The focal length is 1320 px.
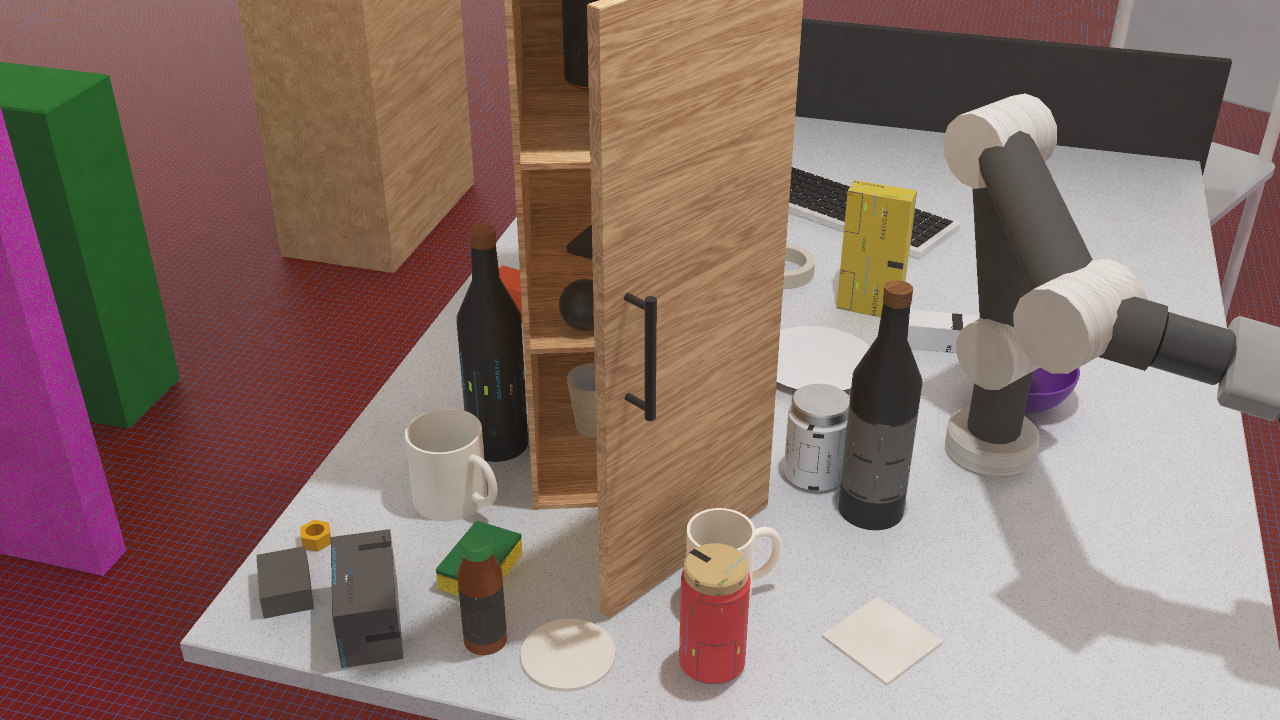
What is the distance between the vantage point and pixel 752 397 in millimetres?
1428

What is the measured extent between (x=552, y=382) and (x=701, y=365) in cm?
45.9

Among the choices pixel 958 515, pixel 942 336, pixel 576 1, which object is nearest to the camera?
pixel 576 1

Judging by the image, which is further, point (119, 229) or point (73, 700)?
point (119, 229)

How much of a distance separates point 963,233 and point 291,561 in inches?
47.64

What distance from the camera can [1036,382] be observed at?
1.752 m

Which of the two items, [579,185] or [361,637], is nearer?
[361,637]

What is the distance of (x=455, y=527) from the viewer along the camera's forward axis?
4.982ft

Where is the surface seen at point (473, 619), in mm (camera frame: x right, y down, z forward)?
(-168, 261, 1325)

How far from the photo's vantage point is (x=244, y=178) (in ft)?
12.747

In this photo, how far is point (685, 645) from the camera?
130.4cm

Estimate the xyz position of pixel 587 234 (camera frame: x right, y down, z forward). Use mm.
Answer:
(-65, -155, 1623)

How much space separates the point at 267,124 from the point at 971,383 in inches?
83.73

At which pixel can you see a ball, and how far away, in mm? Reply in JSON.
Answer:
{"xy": [578, 304], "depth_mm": 1416}

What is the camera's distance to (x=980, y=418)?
5.211 feet

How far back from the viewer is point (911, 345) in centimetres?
183.1

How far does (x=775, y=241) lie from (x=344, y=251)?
2.270 m

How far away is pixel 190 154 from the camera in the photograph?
13.206ft
